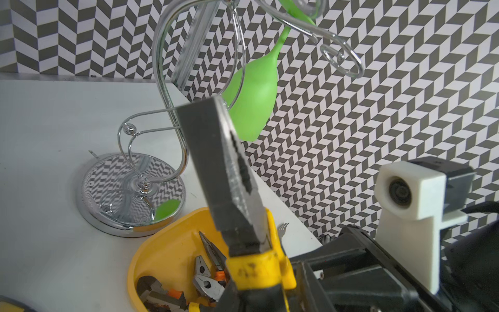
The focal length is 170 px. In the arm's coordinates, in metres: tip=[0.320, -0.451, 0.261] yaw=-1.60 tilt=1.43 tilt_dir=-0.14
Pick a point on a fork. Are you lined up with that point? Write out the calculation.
Fork: pixel (284, 224)
Spot straight below the gripper: below the image
Error right in the image ≈ 0.247 m
Error up in the image ≈ 0.254 m
Image right, in the arm's axes = (cos(yaw), sin(yaw)) = (cos(-1.60), sin(-1.60)) = (-0.029, -1.000)
Image up, in the arm's axes = (-sin(yaw), cos(yaw)) = (1.000, -0.029)
Move = error right · image right + error up · image up = 0.247 · (-0.029, -1.000) + 0.254 · (1.000, -0.029) = (0.247, -0.254) m
Goal = tip + move = (0.320, -0.451) + (0.247, -0.254) = (0.567, -0.705) m
Distance to move = √(0.247² + (-0.254)²) = 0.354 m
Lined up (within 0.02 m)? 0.354 ≥ 0.02, so no
